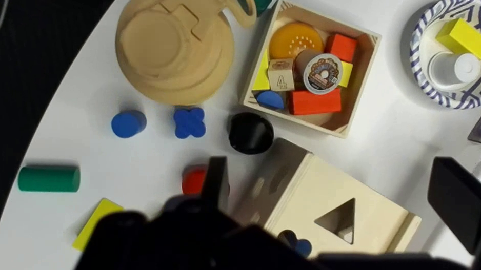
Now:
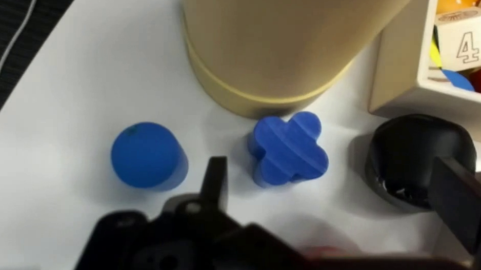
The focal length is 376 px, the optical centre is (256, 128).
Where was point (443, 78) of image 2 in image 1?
[255, 102]
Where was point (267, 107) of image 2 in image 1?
[181, 105]
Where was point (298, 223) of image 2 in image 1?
[196, 153]
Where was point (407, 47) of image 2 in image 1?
[248, 82]
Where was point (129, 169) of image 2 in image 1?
[118, 131]
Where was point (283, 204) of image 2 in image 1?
[190, 144]
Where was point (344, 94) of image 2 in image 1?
[227, 93]
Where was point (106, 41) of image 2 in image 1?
[108, 57]
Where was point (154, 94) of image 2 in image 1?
[131, 86]
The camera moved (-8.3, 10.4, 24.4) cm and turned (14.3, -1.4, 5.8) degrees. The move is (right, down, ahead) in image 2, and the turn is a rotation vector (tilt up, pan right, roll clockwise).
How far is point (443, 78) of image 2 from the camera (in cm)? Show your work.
Same point in image 1: (255, 102)
Lens distortion: small
With the camera's turn undone = (255, 102) rotated by (-14.3, 1.4, -5.8) degrees = (266, 196)
Parallax in x = 266 - 443 = -177 px
Pixels from centre = 266 - 256 = 10 px
Depth = (focal length * move right - pixels from centre * move ahead) / parallax = (376 * (-8.3) - 10 * 24.4) / (-177) = (-3120.8 - 244) / (-177) = -3364.8 / (-177) = 19.0 cm
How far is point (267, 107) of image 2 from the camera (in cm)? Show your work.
Same point in image 1: (181, 105)
Lens distortion: small
With the camera's turn undone = (181, 105) rotated by (-14.3, 1.4, -5.8) degrees = (192, 207)
Parallax in y = 207 - 107 = 100 px
Pixels from centre = 207 - 128 = 79 px
Depth = (focal length * move down - pixels from centre * move ahead) / parallax = (376 * 10.4 - 79 * 24.4) / 100 = (3910.4 - 1927.6) / 100 = 1982.8 / 100 = 19.8 cm
